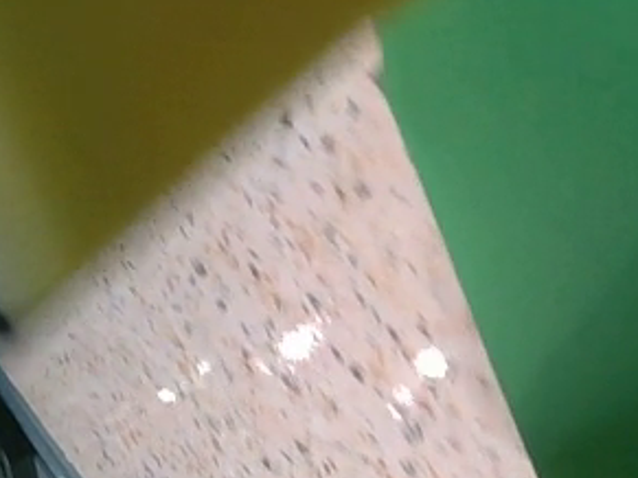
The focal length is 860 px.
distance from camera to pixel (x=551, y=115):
7.9 centimeters
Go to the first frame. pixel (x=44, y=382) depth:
29.1 centimeters
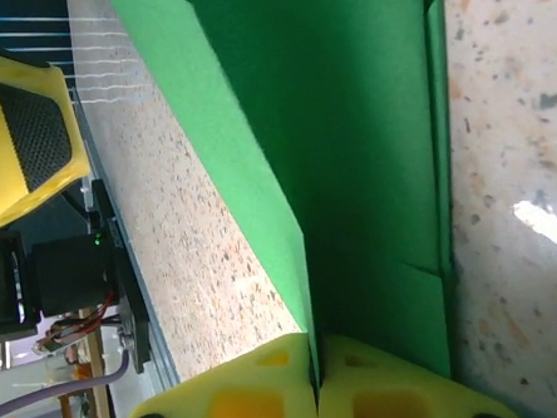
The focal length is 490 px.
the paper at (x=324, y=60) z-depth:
7.4 centimeters
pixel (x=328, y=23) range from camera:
7.2 centimeters
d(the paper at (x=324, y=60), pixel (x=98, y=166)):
48.3 centimeters
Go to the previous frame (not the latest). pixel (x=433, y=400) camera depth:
11.5 centimeters
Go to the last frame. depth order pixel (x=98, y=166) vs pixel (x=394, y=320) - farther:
pixel (x=98, y=166)
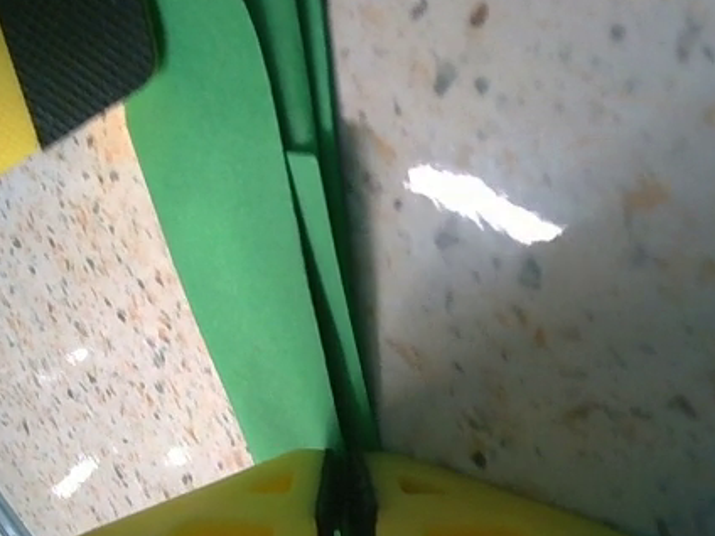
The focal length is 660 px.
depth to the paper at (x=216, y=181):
8.9 centimeters
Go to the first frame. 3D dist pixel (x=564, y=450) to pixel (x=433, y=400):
2.5 centimeters
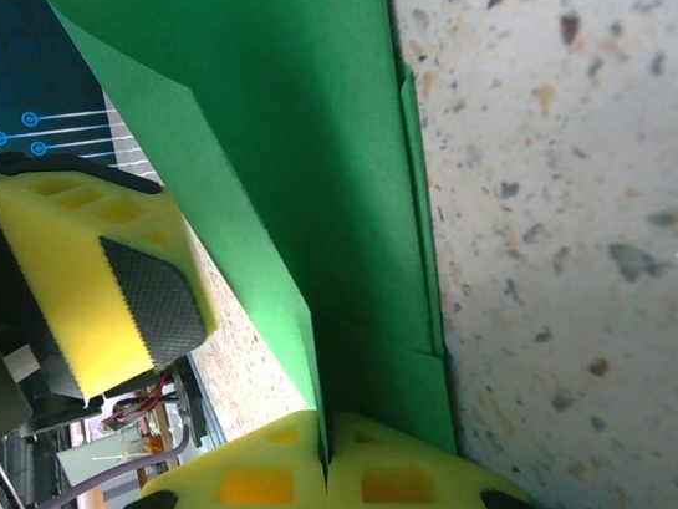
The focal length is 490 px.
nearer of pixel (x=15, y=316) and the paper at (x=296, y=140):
the paper at (x=296, y=140)
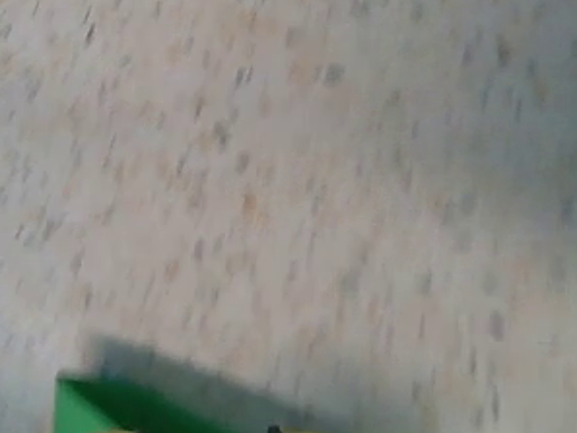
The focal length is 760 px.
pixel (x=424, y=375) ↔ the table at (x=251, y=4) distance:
7.8 centimeters
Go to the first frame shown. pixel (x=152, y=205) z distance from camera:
4.1 centimeters
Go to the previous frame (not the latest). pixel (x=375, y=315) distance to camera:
7.8 centimeters
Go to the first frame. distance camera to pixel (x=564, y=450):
9.2 centimeters
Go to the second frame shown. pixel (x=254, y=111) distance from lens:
7.9 centimeters
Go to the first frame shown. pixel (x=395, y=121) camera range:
10.3 centimeters
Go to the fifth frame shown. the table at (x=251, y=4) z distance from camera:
15.1 centimeters
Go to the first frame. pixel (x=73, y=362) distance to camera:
25.6 centimeters
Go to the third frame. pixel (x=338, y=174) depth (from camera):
7.8 centimeters
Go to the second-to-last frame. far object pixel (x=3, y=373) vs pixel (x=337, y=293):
pixel (x=3, y=373)
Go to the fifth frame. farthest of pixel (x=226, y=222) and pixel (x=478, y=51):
pixel (x=226, y=222)
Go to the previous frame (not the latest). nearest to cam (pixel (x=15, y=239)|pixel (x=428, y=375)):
pixel (x=428, y=375)
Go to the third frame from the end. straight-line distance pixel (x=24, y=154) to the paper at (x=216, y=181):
2.6 centimeters
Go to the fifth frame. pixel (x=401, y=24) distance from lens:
13.6 centimeters
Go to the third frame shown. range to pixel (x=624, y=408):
6.5 centimeters
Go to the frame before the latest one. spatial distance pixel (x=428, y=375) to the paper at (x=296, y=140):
4.2 centimeters
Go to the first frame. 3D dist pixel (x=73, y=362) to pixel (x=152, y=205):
22.6 centimeters
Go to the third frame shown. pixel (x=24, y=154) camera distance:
8.6 centimeters
